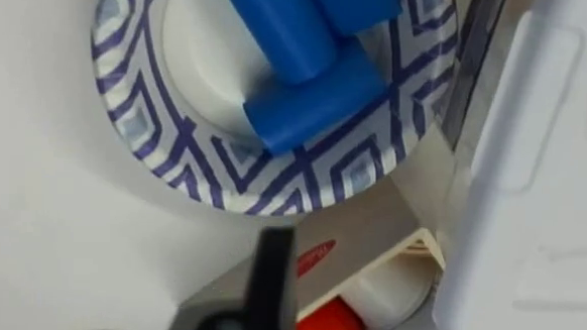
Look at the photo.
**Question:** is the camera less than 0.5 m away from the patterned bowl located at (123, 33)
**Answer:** yes

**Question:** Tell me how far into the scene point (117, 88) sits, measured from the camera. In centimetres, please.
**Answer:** 29.2 cm

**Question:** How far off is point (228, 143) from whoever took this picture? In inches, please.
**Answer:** 13.3 in

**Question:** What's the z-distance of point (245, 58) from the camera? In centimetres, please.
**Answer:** 33.0 cm

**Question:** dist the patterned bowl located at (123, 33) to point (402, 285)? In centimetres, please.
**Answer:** 17.1 cm

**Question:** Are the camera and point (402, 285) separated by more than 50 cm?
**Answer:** no

